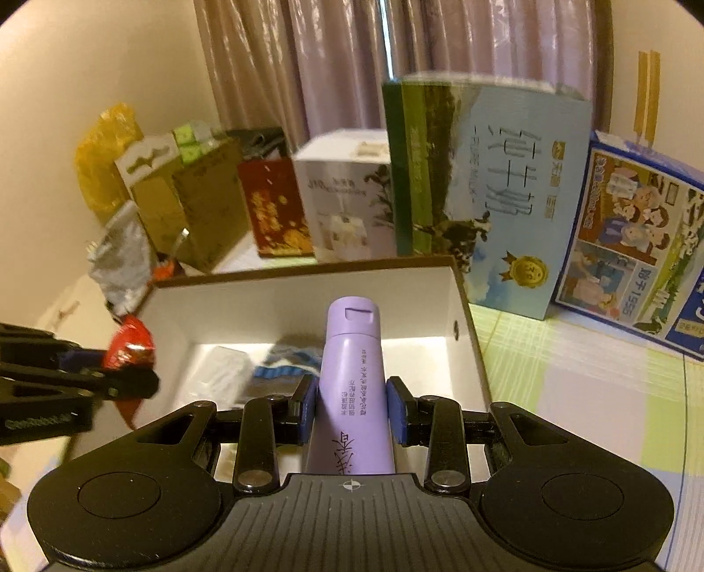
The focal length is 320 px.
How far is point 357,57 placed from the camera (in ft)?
3.34

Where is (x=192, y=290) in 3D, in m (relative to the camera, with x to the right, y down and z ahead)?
(-0.181, -0.014, 0.344)

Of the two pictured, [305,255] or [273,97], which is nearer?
[305,255]

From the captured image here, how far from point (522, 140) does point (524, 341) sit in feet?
0.75

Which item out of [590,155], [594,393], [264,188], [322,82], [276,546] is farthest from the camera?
[322,82]

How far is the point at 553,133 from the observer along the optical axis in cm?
22.2

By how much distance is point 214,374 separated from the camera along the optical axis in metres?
0.35

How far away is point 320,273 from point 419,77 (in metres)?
0.22

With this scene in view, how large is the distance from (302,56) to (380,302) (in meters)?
1.30

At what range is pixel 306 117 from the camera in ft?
4.27

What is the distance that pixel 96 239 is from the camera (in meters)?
1.23

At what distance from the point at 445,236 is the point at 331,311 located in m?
0.25

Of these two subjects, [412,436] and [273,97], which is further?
[273,97]

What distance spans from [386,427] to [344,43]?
1.41 meters

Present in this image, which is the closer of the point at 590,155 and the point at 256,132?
the point at 590,155

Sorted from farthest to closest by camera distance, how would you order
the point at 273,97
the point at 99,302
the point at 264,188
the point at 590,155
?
the point at 273,97
the point at 99,302
the point at 264,188
the point at 590,155

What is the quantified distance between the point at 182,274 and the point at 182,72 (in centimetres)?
120.4

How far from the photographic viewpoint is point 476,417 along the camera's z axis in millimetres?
88

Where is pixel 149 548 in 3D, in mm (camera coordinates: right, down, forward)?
(-31, 38, 33)

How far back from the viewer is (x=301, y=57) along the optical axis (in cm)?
109.5

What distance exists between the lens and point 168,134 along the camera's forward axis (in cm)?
116.0

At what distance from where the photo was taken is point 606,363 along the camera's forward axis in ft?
1.00

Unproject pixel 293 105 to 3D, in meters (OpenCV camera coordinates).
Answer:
(-0.255, -0.872, 1.250)
